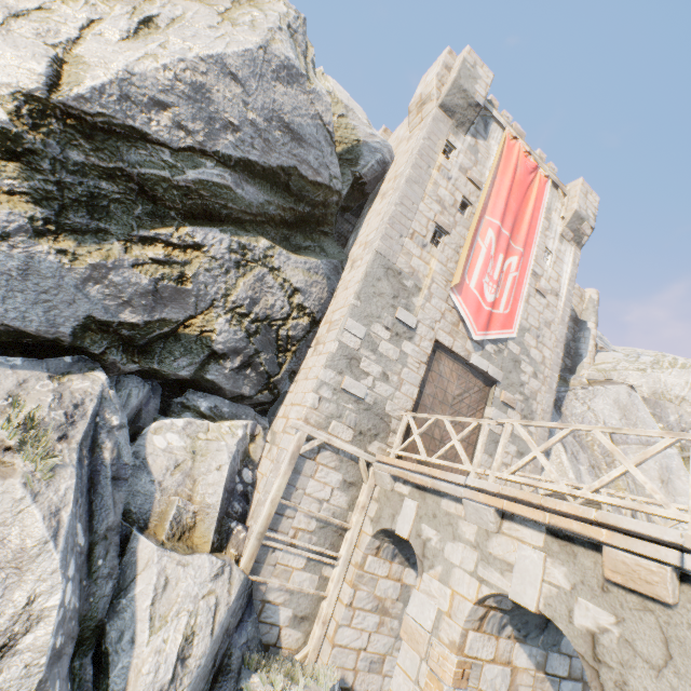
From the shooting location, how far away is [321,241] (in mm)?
11742

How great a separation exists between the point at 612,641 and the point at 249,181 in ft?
36.0

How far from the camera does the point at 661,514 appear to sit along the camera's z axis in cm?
396

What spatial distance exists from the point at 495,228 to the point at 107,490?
13.2 m

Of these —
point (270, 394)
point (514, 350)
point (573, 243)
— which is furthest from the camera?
point (573, 243)

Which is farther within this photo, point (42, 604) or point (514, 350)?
point (514, 350)

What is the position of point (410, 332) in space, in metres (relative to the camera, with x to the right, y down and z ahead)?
(1.94, -0.40, 10.28)

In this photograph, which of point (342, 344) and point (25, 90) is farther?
point (342, 344)

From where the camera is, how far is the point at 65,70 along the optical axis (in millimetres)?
6438

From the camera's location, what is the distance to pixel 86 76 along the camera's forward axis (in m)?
6.39

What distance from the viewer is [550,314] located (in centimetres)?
1375

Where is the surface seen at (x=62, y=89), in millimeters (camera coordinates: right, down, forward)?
(-5072, -4589, 6184)

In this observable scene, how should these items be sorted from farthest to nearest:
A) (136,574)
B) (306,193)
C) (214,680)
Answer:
(306,193), (214,680), (136,574)

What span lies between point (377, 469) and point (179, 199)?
7.98 metres

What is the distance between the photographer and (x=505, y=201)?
12.8 meters

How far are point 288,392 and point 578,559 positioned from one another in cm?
748

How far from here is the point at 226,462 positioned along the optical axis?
779 centimetres

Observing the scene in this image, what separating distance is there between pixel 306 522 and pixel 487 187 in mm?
12299

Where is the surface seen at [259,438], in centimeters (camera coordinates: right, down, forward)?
(-237, 257, 952)

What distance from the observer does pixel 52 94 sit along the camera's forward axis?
19.8 feet

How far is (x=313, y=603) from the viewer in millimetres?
7895

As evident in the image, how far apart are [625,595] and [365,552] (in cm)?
523

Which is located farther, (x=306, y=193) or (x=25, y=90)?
(x=306, y=193)
